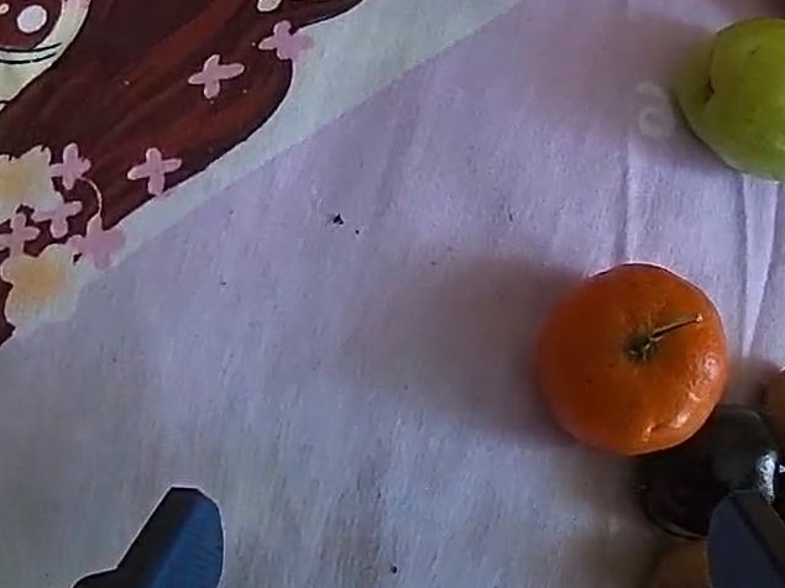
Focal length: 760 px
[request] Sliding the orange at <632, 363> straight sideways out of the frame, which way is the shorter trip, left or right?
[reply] Right
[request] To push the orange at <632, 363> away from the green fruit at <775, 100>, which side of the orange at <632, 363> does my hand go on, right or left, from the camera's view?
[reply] Right
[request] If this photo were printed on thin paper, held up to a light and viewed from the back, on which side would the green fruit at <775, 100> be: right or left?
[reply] Left
